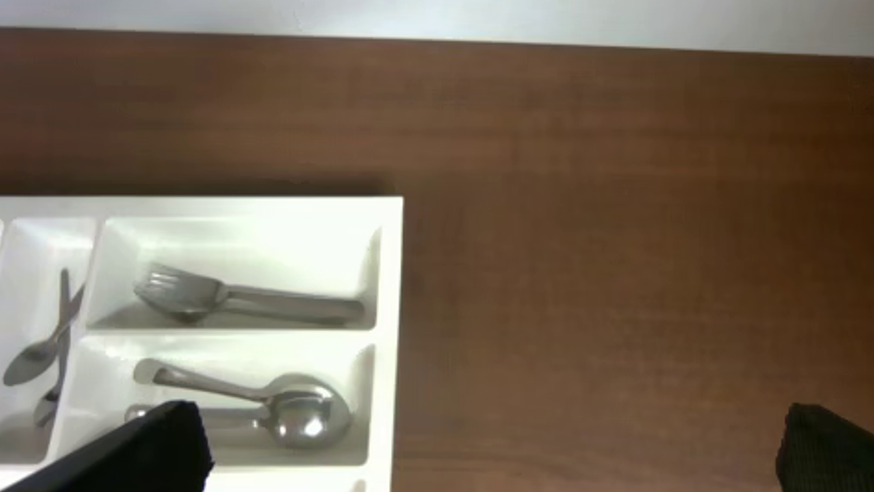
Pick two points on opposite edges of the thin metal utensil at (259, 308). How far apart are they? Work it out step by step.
Physical span ≈ 18.9 cm
Endpoints: (134, 286), (342, 324)
Span in pixels = √((342 − 134)² + (324 − 286)²) = 211 px
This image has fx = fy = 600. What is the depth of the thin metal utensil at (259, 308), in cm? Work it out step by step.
Depth = focal length × physical span / span in pixels = 600 × 18.9 / 211 = 53.7 cm
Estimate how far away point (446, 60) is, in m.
0.636
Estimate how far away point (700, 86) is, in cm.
62.7
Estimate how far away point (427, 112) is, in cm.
61.4
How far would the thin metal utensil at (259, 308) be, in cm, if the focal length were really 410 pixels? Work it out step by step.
Depth = focal length × physical span / span in pixels = 410 × 18.9 / 211 = 36.7 cm
